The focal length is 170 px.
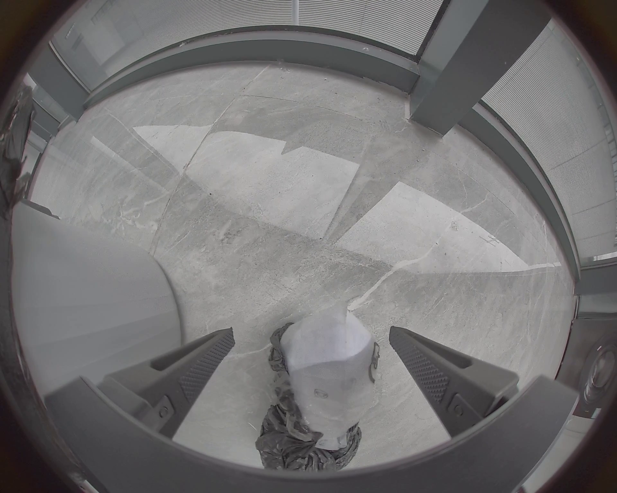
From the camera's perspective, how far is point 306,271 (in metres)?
0.159

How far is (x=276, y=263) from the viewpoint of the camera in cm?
15.9

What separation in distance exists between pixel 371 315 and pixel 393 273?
48 mm

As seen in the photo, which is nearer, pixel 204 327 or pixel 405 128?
pixel 204 327

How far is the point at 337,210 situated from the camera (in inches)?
6.63

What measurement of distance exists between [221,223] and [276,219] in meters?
0.060

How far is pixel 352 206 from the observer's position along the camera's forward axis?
0.170 m

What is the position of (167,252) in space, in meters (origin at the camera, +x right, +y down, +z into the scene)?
(-0.162, 0.006, 0.157)

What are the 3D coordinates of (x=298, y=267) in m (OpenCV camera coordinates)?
(-0.010, 0.019, 0.159)

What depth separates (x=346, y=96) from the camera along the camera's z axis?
0.640 ft

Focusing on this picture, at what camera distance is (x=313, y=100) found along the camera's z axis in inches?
7.55

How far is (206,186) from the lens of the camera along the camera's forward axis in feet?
0.555

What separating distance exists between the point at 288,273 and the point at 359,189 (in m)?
0.116

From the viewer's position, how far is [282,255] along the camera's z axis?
0.526 ft

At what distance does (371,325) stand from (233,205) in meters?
0.189

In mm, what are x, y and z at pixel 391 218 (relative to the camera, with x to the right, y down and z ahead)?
(90, -32, 168)

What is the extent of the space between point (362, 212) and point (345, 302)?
93 mm

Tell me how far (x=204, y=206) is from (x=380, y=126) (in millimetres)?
247

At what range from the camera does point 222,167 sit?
173 millimetres

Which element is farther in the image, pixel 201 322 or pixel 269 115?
pixel 269 115

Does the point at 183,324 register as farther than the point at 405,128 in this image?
No
